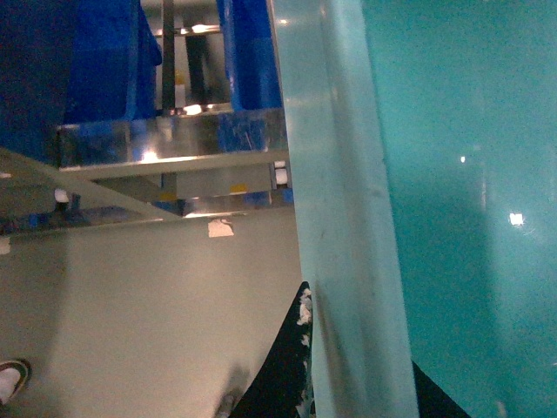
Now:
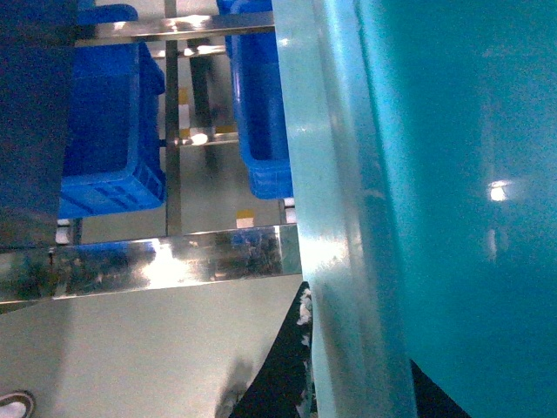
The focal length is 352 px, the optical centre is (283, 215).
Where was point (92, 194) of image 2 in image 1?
hidden
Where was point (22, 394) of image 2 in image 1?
[17, 362]
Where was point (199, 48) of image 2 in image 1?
[195, 27]
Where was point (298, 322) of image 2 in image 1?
on the gripper
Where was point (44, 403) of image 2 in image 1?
[39, 369]
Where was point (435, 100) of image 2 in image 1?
out of view
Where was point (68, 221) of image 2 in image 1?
hidden
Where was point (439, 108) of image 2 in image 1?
out of view
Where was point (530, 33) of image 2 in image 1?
out of view
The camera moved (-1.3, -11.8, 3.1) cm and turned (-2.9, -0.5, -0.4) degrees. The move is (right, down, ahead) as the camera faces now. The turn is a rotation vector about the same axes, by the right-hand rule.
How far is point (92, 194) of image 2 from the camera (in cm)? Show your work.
In image 1: hidden, so can't triangulate
Depth by eye ≈ 55.2 cm
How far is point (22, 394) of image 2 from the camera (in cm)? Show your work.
In image 1: (17, 362)
Lens distortion: small
With the camera's turn undone = (17, 362) rotated by (2.9, 0.5, 0.4) degrees = (26, 339)
Disparity in y = 339 − 394 = -55 px
Pixels from centre = 339 − 215 = 124 px
Depth = (focal length × move down − pixels from centre × move ahead) ÷ disparity = (352 × (-11.8) − 124 × 3.1) ÷ (-55) = (-4153.6 − 384.4) ÷ (-55) = -4538 ÷ (-55) = 82.5 cm
